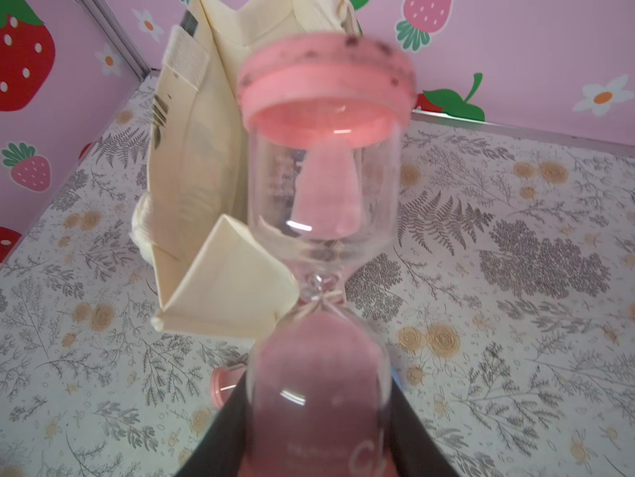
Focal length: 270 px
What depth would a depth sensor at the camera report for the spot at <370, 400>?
7.0 cm
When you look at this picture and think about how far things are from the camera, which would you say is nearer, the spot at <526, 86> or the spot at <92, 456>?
the spot at <92, 456>
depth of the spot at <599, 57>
35.8 cm
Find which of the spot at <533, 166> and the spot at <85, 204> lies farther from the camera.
the spot at <85, 204>
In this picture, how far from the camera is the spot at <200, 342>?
38.2 cm
